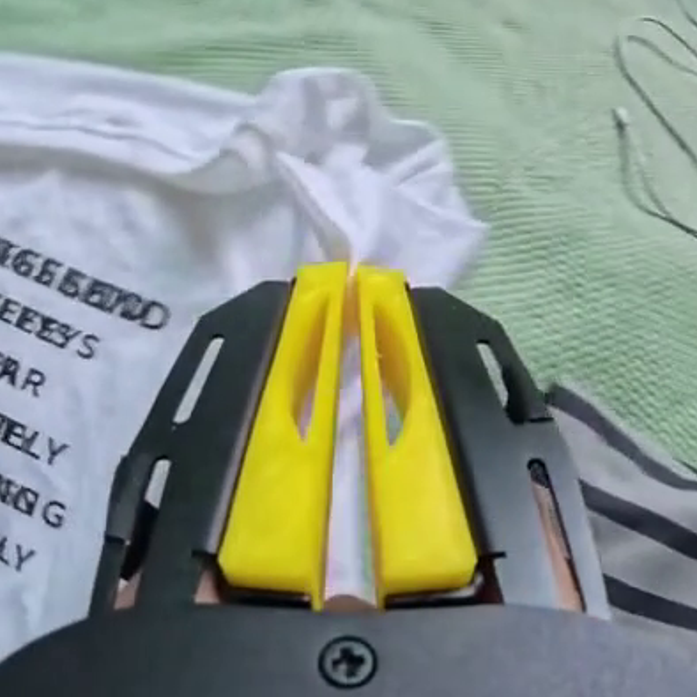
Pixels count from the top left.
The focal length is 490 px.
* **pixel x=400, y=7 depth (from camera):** 348 mm
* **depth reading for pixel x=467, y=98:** 326 mm
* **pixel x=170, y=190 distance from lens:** 235 mm
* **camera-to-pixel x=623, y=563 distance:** 189 mm
